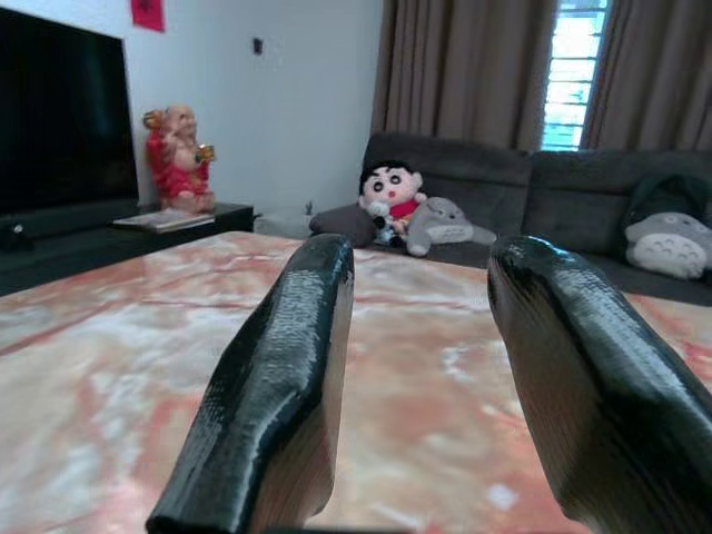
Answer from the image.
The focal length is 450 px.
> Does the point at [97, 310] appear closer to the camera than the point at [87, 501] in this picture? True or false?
False
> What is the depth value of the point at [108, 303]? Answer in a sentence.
Relative to the camera, the point at [108, 303] sits at a depth of 54.1 centimeters.
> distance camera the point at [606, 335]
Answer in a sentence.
In this image, the depth of the point at [606, 335] is roughly 6.2 centimeters.
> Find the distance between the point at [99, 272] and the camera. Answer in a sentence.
Seen from the camera, the point at [99, 272] lies at a depth of 64.5 centimeters.
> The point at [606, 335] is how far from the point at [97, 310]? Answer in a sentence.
The direct distance between the point at [97, 310] and the point at [606, 335] works out to 56.7 centimeters.
